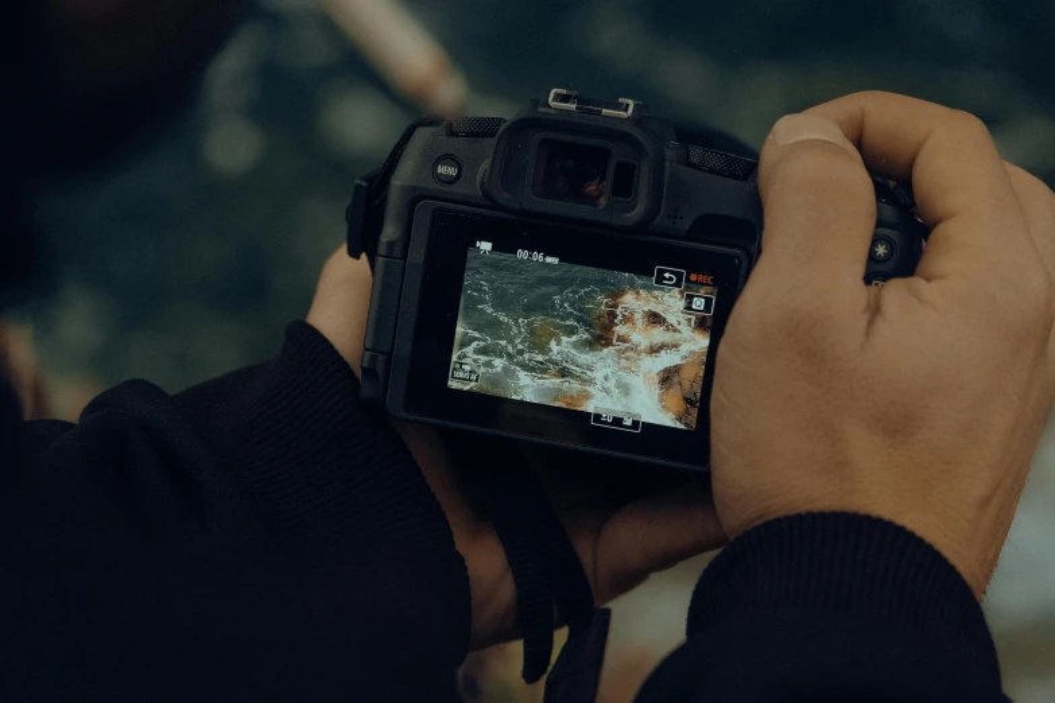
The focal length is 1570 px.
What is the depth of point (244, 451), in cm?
38.7
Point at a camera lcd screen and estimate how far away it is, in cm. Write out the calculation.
Location: (563, 333)
Edges: (404, 309), (712, 354)
Apparent span = sqrt((712 - 404)^2 + (354 - 309)^2) = 311 px
Real span: about 7.4 cm
Depth = focal length * real span / apparent span = 1570 * 7.4 / 311 = 37.4 cm
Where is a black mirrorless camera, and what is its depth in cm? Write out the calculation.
Location: (566, 275)
Edges: (376, 287), (918, 255)
Apparent span = sqrt((918 - 376)^2 + (287 - 255)^2) = 543 px
Real span: about 12.8 cm
Depth = focal length * real span / apparent span = 1570 * 12.8 / 543 = 37.0 cm
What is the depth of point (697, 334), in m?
0.36
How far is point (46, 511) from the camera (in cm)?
33.7
